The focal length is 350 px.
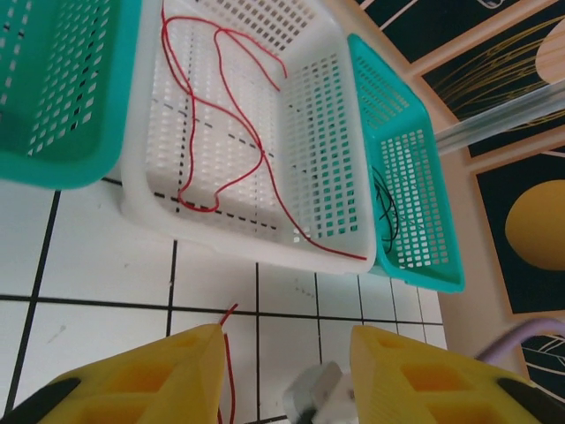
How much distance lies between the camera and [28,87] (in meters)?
0.260

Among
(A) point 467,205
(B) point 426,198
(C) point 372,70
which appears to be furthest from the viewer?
(A) point 467,205

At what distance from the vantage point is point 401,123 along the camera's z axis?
66.0 cm

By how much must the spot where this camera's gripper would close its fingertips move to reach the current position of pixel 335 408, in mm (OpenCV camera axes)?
(29, 75, 101)

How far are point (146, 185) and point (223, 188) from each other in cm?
15.6

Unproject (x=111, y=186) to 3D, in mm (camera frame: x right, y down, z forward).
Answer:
(-141, -23, 290)

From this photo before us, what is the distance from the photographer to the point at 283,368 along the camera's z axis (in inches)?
14.53

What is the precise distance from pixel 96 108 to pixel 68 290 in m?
0.134

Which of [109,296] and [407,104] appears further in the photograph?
[407,104]

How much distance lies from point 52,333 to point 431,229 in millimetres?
539

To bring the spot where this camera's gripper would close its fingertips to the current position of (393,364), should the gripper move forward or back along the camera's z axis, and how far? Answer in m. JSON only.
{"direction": "back", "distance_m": 0.024}

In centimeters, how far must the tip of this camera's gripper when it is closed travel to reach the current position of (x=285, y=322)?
30.8

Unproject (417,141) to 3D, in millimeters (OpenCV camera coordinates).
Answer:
(251, -133, 641)

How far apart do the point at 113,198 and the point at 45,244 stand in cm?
6.2

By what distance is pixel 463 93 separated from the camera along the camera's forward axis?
2.348ft

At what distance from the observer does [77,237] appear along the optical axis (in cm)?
26.1

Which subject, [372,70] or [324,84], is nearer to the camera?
[324,84]

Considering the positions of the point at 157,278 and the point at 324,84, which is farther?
the point at 324,84

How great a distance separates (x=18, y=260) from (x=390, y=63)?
24.78 inches

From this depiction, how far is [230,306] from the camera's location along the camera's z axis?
0.344 metres

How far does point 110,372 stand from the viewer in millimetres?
66

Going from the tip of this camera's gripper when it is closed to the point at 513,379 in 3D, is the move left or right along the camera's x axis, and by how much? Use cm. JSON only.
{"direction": "right", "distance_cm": 4.2}

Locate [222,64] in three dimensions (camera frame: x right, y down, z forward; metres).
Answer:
(-0.072, -0.184, 0.426)

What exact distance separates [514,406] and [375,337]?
0.097ft

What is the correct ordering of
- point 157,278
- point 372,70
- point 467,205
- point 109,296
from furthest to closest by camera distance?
point 467,205
point 372,70
point 157,278
point 109,296

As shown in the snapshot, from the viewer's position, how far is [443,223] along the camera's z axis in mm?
575

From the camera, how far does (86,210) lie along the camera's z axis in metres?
0.271
